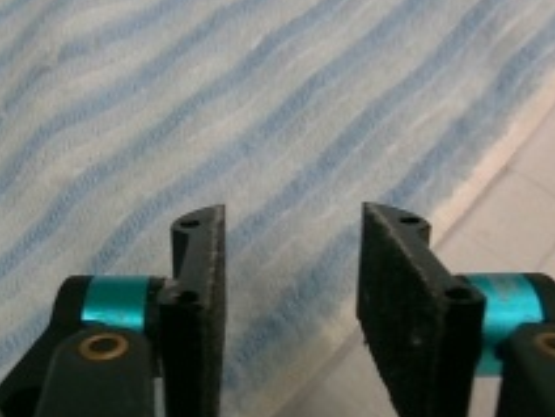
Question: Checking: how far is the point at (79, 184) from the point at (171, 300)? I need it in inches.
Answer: 3.0 in

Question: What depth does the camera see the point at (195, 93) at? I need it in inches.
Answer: 6.1 in

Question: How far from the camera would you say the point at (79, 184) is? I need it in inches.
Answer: 5.4 in

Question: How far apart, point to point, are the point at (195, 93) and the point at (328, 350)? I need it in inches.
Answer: 3.1 in

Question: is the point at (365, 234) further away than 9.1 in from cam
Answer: Nope

